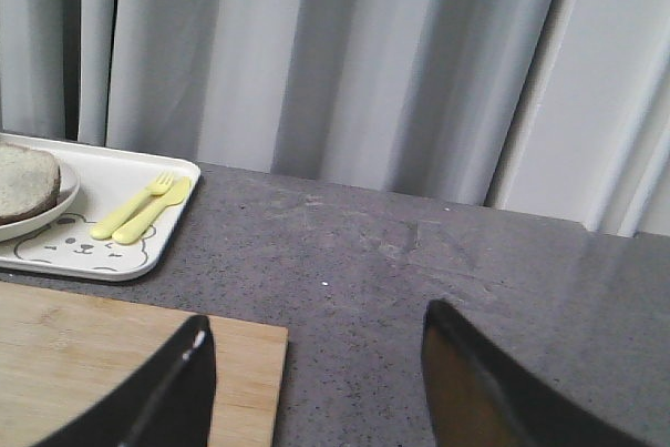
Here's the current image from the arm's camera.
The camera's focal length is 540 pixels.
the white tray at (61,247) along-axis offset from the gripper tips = 0.349 m.
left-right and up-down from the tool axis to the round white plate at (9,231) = 0.268 m to the left and 0.122 m down.
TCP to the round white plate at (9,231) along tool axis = 0.336 m.
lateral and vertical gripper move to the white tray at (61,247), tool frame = 0.232 m to the left and 0.144 m down.
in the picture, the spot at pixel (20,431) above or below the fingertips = Below.
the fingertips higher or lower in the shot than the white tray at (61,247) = Lower.
